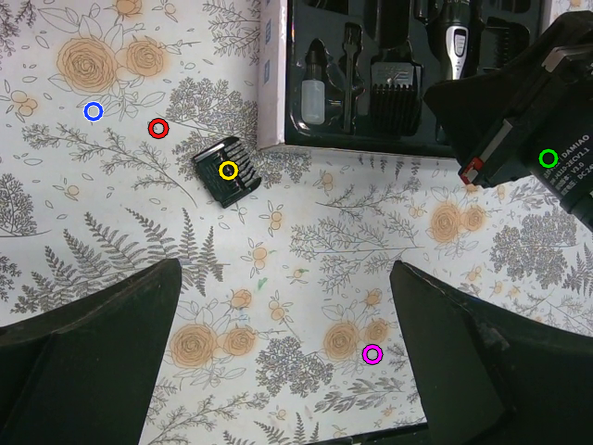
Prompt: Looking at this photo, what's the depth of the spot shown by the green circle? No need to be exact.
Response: 194 mm.

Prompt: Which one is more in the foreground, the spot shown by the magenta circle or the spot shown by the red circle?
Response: The spot shown by the red circle.

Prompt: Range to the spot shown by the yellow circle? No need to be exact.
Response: 302 mm.

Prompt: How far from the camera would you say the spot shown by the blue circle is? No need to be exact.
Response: 270 mm.

